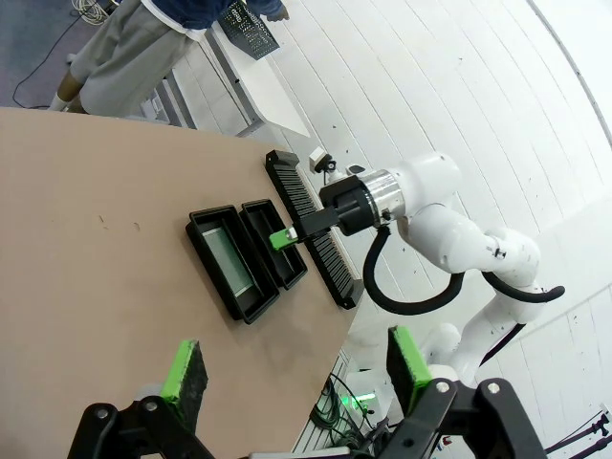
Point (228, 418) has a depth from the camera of 40.4 centimetres.
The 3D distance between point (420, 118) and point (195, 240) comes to 168.6 centimetres.
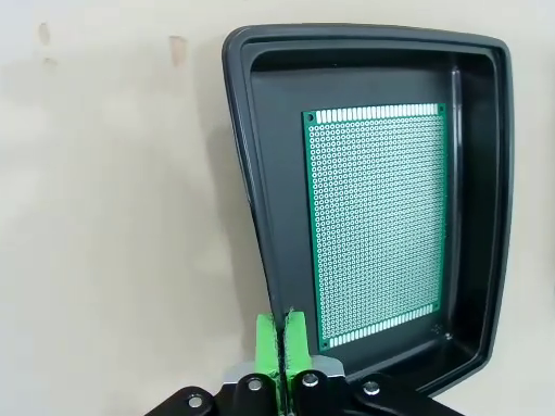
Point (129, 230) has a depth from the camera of 15.8 centimetres.
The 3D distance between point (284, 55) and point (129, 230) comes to 9.4 centimetres.
